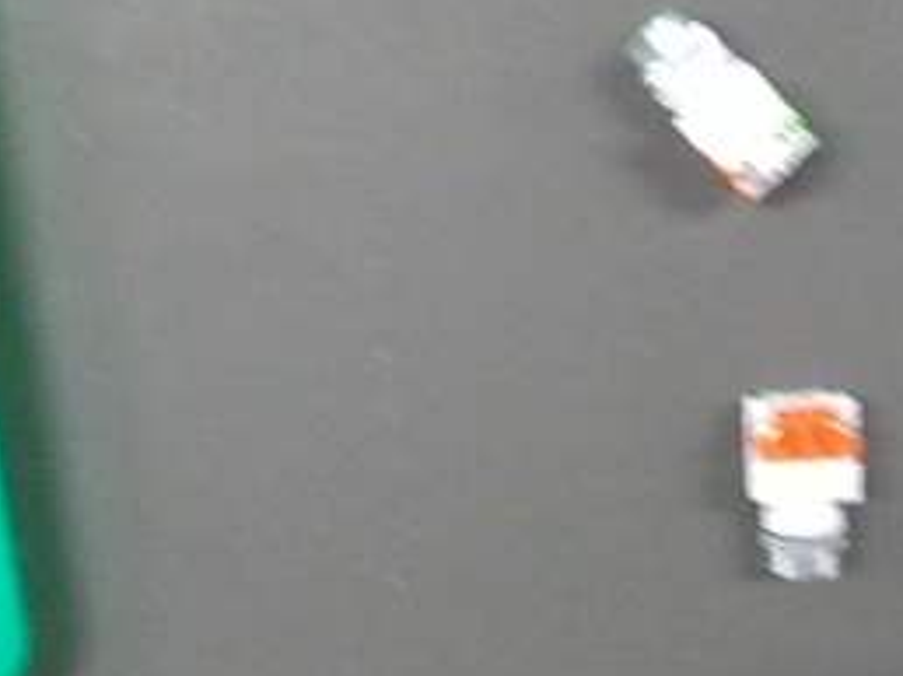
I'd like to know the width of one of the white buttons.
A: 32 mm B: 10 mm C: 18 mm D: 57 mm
A
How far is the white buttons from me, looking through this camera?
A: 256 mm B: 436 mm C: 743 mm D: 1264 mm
B
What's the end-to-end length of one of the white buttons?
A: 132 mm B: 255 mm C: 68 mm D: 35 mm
C
